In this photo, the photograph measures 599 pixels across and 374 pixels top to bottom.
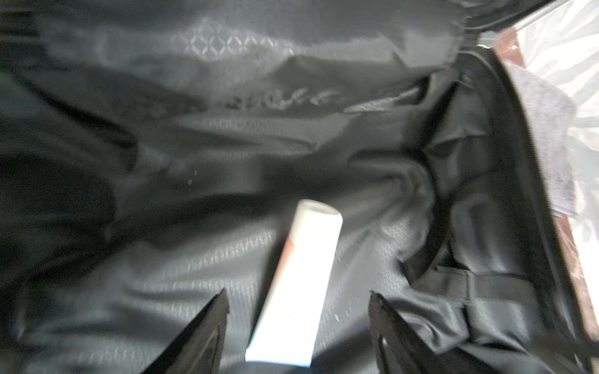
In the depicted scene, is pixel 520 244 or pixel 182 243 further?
pixel 520 244

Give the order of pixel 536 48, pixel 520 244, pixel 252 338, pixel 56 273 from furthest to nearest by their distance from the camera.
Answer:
pixel 536 48 > pixel 520 244 > pixel 252 338 > pixel 56 273

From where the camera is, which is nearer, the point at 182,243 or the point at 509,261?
the point at 182,243

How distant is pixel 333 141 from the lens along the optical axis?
0.685 ft

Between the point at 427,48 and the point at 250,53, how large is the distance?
120 millimetres

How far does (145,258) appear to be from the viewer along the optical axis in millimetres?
131

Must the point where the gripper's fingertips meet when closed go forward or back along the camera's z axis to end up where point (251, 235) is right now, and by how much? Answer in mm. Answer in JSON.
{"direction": "forward", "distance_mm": 64}

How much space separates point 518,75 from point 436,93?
26.8 centimetres

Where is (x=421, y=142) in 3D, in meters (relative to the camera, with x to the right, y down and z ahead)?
(0.124, -0.041, 0.212)

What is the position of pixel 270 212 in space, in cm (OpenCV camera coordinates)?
(-2.3, 2.0, 16.7)

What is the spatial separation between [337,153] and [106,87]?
0.171 m

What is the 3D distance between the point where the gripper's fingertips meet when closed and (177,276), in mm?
88

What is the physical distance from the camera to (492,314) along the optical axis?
19.4 centimetres

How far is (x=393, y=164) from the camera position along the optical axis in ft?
0.690

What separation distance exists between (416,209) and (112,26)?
0.237 metres

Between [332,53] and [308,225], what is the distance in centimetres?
9.1

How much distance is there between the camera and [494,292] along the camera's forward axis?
19.0cm

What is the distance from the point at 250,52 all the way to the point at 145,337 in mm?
170

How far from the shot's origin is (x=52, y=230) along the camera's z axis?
0.109 m

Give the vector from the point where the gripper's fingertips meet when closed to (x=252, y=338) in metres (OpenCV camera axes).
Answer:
(-0.034, 0.057, 0.065)

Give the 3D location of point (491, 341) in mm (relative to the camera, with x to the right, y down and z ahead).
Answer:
(183, 138, 199)

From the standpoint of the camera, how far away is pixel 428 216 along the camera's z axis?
20.4 cm

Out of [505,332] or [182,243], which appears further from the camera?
[505,332]

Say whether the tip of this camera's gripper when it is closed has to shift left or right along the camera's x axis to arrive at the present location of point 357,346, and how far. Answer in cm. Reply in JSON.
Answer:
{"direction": "right", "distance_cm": 5.3}

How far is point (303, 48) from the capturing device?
0.341 ft

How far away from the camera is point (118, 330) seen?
126mm

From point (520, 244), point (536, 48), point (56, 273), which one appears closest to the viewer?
point (56, 273)
